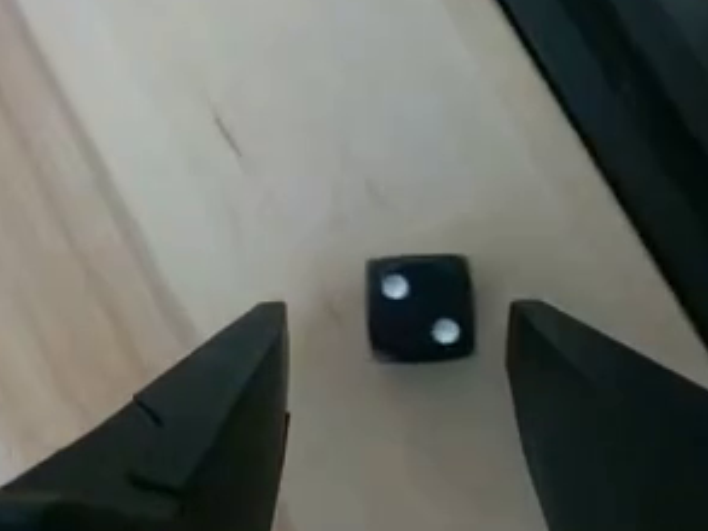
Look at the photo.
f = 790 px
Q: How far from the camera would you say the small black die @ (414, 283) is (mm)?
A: 106
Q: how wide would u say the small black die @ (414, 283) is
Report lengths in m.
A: 0.014
